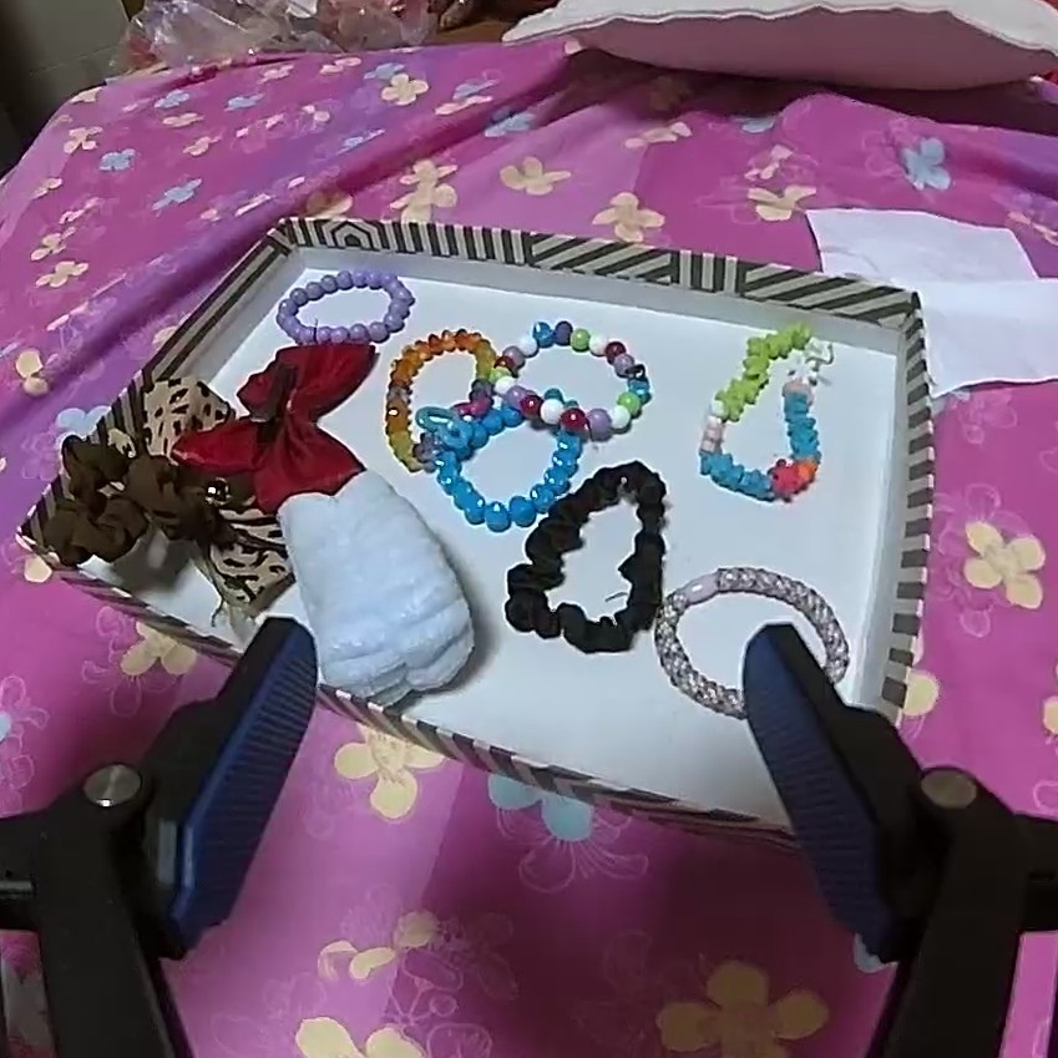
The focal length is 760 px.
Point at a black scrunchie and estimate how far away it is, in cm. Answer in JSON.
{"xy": [602, 489], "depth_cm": 27.6}
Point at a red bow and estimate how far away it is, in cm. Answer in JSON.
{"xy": [277, 444], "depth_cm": 29.7}
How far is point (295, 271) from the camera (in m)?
0.41
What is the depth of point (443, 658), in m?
0.23
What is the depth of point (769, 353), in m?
0.32
